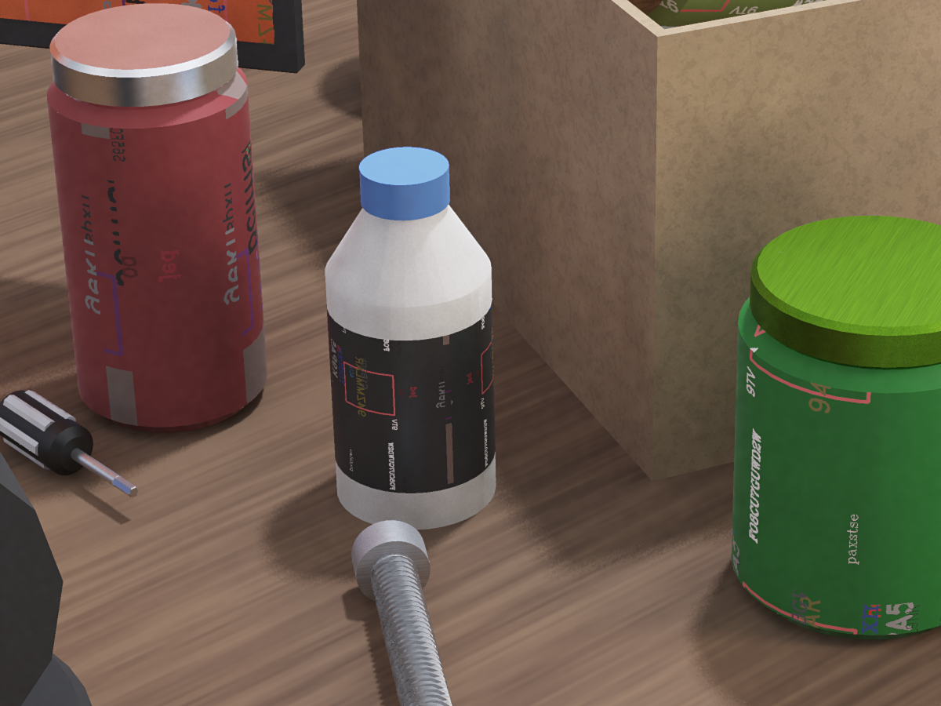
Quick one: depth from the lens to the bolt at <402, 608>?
33.7 in.
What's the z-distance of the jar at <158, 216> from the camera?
37.2 in.
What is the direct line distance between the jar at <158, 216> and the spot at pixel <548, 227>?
5.9 in.
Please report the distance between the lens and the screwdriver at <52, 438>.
37.7 in.
